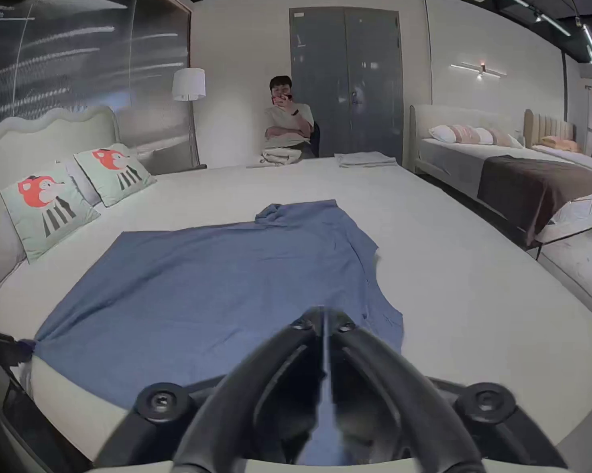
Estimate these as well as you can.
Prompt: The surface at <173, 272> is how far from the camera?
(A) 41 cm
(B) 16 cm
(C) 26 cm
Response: (A) 41 cm

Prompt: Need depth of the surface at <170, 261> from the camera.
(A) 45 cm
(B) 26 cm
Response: (A) 45 cm

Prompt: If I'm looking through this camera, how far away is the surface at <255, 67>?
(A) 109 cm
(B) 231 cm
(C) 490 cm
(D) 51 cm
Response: (B) 231 cm

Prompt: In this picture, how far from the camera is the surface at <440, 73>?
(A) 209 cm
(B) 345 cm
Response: (A) 209 cm

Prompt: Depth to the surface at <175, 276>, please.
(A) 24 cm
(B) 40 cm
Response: (B) 40 cm

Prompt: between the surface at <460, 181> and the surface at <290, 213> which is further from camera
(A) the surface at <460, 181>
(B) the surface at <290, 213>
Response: (A) the surface at <460, 181>

